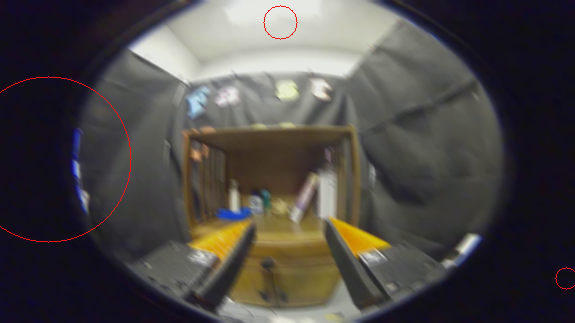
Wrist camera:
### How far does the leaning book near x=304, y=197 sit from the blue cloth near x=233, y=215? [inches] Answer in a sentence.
My estimate is 13.1 inches.

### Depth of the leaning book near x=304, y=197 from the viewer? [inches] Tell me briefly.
About 22.6 inches.

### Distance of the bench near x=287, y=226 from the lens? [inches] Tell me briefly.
Roughly 20.2 inches from the viewpoint.

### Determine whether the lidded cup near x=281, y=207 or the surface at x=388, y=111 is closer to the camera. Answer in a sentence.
The lidded cup near x=281, y=207 is nearer the lens.

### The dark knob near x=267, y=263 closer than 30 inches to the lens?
Yes

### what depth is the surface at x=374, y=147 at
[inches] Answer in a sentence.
The surface at x=374, y=147 sits about 37.4 inches away.

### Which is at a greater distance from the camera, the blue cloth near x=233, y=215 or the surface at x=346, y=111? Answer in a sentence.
The surface at x=346, y=111 is farther.

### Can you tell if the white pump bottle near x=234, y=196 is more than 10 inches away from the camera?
Yes

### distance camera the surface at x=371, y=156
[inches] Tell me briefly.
Close to 40.1 inches.

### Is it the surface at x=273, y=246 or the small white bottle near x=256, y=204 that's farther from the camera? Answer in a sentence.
That would be the small white bottle near x=256, y=204.

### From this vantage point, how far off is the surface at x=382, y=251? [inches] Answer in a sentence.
I'd say 2.5 inches.

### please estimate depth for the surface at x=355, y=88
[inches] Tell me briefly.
44.5 inches, roughly.

